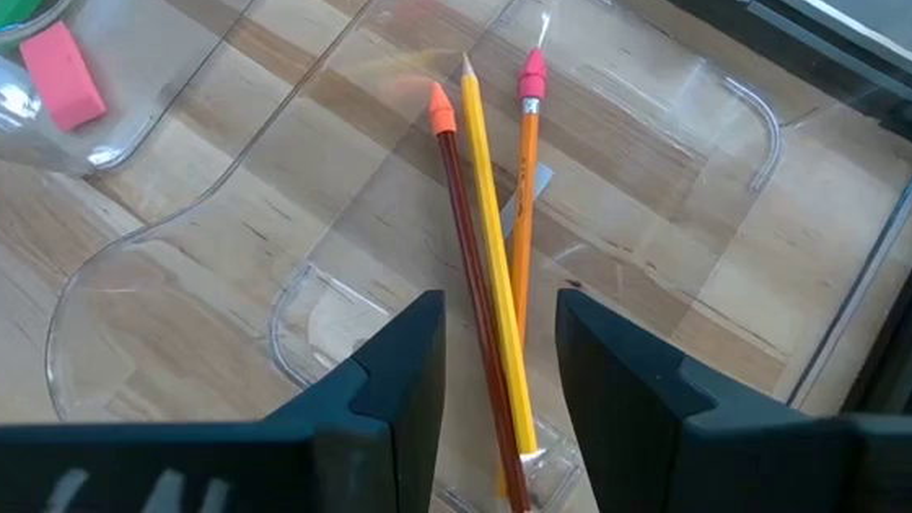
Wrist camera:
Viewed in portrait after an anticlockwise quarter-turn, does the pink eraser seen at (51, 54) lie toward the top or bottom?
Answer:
Bottom.
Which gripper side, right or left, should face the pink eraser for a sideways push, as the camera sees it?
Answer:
Left.
